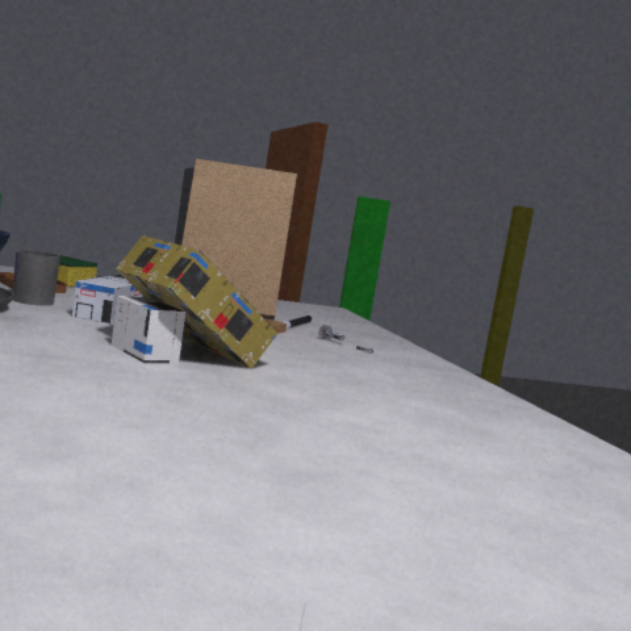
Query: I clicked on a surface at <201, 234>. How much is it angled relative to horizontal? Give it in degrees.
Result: 77
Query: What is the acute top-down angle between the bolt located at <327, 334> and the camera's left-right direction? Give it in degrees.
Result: 47
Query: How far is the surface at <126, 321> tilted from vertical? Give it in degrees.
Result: 0
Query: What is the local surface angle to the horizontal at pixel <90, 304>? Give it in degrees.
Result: 90
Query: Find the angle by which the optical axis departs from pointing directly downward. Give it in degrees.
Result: 83
